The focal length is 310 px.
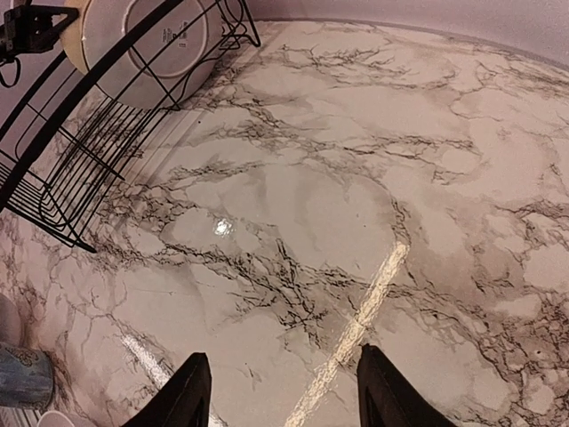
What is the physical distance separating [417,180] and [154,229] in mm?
275

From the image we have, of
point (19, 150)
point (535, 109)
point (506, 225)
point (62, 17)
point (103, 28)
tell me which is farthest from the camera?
point (19, 150)

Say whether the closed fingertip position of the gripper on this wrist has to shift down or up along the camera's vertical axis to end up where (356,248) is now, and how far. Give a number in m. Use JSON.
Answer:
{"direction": "up", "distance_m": 0.022}

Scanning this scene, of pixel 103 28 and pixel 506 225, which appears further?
pixel 103 28

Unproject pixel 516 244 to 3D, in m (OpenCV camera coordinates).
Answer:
(0.186, 0.026, 0.188)

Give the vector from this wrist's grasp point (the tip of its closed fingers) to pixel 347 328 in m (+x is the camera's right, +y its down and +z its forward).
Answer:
(0.049, 0.035, 0.117)

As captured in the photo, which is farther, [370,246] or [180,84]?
[180,84]

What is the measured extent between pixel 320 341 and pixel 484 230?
154 mm

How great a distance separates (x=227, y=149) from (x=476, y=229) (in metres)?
0.267

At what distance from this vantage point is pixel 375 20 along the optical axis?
38.5 cm

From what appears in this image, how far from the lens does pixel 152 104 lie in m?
0.364

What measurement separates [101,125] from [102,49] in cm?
26.8

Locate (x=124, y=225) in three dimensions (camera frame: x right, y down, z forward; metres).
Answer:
(-0.189, 0.018, 0.348)

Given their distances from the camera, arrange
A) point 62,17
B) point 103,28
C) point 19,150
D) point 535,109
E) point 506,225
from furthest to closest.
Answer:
point 19,150, point 62,17, point 103,28, point 535,109, point 506,225

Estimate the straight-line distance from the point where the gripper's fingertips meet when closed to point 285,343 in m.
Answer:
0.137

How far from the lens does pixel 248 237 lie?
0.909 feet

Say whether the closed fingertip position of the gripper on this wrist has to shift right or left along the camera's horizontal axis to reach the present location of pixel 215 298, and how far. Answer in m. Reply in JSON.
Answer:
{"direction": "left", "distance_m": 0.057}

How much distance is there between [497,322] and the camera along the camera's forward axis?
170 millimetres

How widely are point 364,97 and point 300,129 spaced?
0.258 feet

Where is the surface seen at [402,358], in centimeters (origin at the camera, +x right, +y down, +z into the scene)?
(8.7, 10.3, 18.6)

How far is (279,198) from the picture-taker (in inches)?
11.22

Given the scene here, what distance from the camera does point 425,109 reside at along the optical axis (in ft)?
0.899

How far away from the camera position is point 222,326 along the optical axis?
0.803 ft

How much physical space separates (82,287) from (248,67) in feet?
1.248

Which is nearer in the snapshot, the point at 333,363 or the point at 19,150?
the point at 333,363

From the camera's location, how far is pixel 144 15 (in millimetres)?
289

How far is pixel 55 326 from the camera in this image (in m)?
0.317
